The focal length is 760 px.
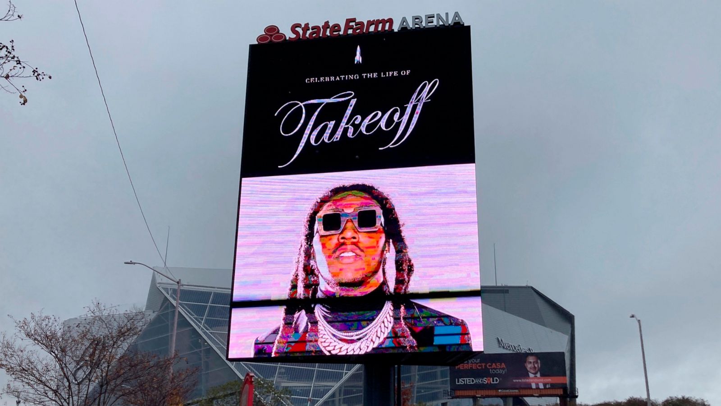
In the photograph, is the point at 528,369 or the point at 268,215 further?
the point at 528,369

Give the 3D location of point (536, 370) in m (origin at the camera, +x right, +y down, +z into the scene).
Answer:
(14.19, 13.54, 61.16)

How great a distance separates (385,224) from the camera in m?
23.4

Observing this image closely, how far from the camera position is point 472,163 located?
23766 millimetres

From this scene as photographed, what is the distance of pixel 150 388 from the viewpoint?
31.1m

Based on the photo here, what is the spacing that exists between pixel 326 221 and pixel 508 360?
1647 inches

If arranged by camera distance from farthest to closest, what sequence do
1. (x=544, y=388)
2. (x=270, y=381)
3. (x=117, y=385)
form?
(x=544, y=388)
(x=270, y=381)
(x=117, y=385)

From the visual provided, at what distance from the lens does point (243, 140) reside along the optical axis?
2533 centimetres

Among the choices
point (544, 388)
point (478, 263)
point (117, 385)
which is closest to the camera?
point (478, 263)

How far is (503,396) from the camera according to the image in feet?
200

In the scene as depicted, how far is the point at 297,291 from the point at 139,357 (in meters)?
16.7

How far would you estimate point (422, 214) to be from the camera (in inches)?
915

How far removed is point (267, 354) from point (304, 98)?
879cm

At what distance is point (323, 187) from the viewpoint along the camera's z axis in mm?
24250

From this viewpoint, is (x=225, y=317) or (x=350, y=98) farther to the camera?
(x=225, y=317)

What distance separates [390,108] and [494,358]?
135 feet

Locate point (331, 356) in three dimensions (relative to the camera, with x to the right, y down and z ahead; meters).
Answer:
(-0.84, 4.51, 22.30)

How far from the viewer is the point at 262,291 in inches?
910

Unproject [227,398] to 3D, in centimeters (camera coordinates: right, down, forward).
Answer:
(-805, 1185, 4588)

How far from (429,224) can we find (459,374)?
40475 mm

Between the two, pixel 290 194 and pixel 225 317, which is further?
pixel 225 317

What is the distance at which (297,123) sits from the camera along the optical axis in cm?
2552

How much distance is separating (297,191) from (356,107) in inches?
141
